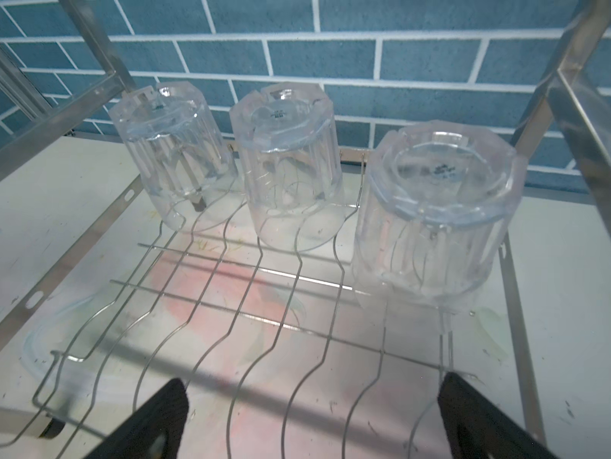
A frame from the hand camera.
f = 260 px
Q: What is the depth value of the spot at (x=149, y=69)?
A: 37.7 cm
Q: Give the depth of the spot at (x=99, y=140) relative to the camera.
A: 49.9 cm
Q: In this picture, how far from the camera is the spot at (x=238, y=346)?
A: 22.2 cm
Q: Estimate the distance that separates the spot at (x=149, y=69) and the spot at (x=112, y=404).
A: 38.9 cm
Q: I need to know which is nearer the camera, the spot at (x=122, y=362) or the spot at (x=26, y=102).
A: the spot at (x=122, y=362)
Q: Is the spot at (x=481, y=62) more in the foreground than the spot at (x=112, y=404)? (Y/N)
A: N
